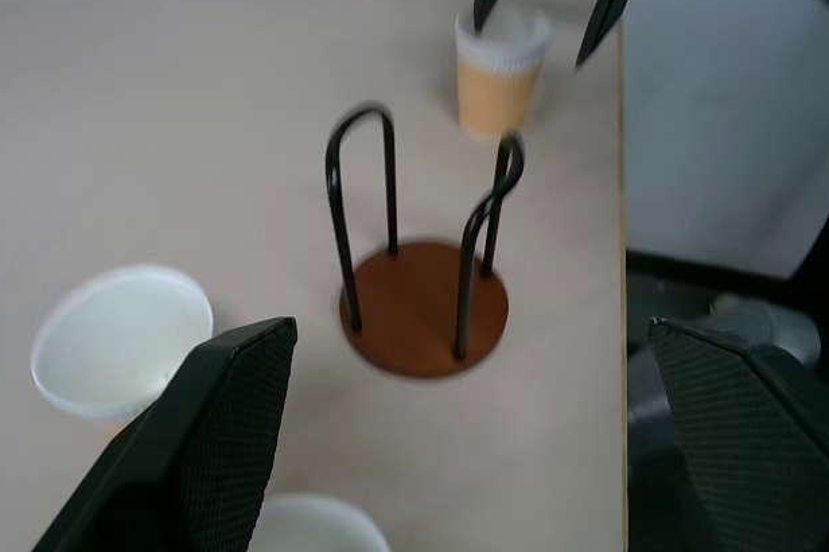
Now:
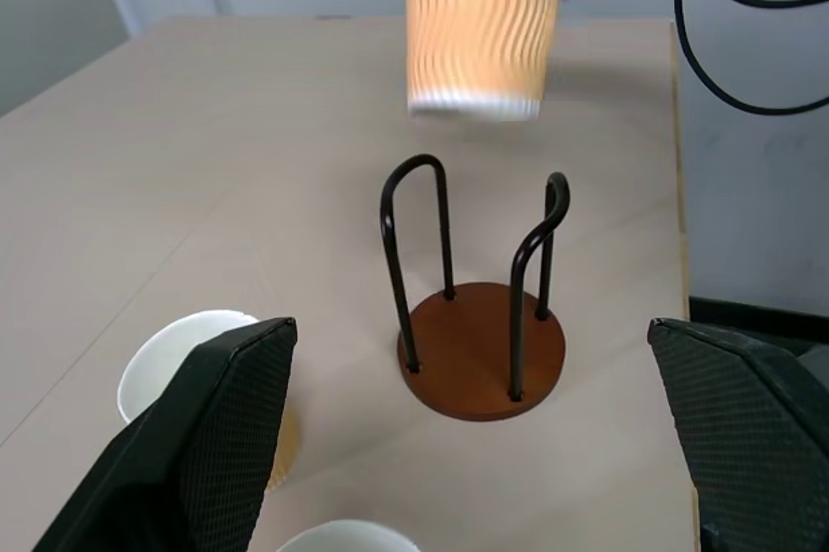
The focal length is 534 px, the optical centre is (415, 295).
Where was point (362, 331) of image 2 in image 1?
[302, 289]
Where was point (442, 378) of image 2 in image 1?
[386, 339]
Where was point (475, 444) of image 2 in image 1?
[420, 405]
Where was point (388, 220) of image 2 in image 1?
[334, 176]
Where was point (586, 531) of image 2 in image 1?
[526, 487]
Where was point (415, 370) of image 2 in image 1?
[357, 329]
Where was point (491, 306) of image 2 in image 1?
[437, 266]
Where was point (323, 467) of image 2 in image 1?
hidden
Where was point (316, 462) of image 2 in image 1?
hidden
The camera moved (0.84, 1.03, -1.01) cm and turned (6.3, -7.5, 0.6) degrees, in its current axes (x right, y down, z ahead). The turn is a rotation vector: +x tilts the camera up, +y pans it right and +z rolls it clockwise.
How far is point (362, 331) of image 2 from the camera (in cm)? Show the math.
In image 1: (302, 289)
Lens distortion: small
Without the rotation = (302, 289) rotated by (-6.3, 7.5, -0.6) degrees = (373, 348)
Shift in y = 348 - 331 = 17 px
Pixels from centre = 348 - 295 = 53 px
Depth = (focal length * move down - pixels from centre * move ahead) / shift = (534 * 1.03 - 53 * (-1.01)) / 17 = (550.02 - (-53.53)) / 17 = 603.55 / 17 = 35.5 cm
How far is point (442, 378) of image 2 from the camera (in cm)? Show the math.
In image 1: (386, 339)
Lens distortion: small
Without the rotation = (386, 339) rotated by (-6.3, 7.5, -0.6) degrees = (457, 399)
Shift in y = 399 - 378 = 21 px
Pixels from centre = 399 - 295 = 104 px
Depth = (focal length * move down - pixels from centre * move ahead) / shift = (534 * 1.03 - 104 * (-1.01)) / 21 = (550.02 - (-105.04)) / 21 = 655.06 / 21 = 31.2 cm
